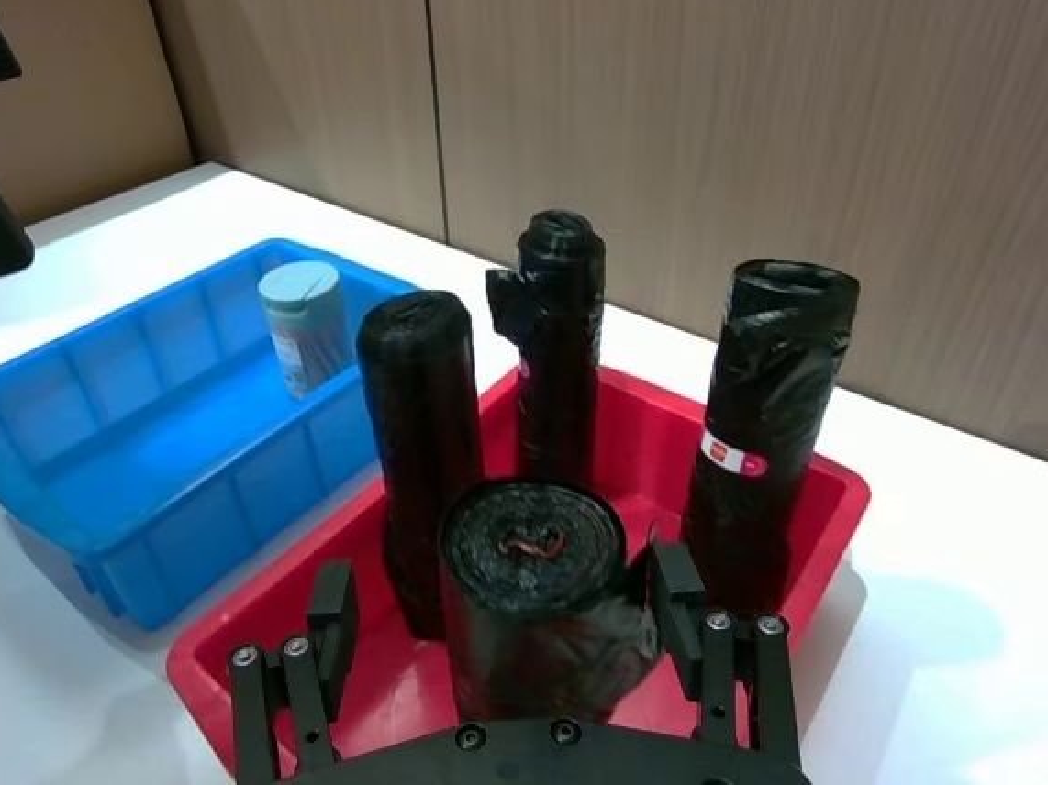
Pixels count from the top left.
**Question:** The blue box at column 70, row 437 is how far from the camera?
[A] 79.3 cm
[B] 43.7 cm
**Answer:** [B]

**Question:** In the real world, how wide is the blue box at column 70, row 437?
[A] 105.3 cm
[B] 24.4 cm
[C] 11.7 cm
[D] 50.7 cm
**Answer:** [B]

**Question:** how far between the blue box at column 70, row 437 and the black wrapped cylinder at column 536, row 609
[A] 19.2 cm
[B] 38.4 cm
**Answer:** [B]

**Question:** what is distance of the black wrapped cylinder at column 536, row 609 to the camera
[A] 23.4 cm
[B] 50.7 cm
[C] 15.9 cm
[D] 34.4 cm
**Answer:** [C]

